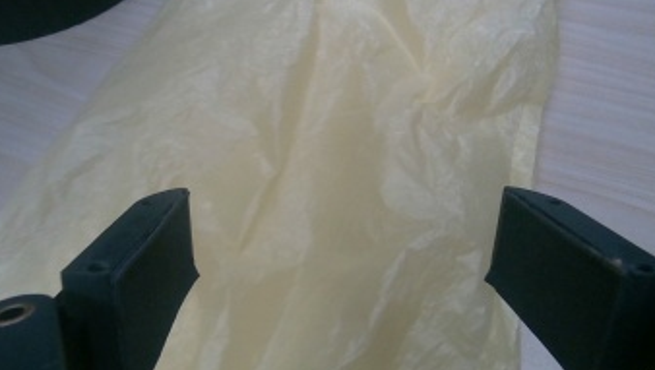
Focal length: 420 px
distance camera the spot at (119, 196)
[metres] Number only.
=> 0.188
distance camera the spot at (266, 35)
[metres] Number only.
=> 0.246
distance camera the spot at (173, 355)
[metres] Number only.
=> 0.156
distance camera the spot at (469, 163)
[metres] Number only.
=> 0.203
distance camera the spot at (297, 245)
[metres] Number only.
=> 0.180
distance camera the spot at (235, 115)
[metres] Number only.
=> 0.214
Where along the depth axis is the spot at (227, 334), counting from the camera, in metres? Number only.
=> 0.161
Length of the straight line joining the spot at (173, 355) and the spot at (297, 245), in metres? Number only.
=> 0.064
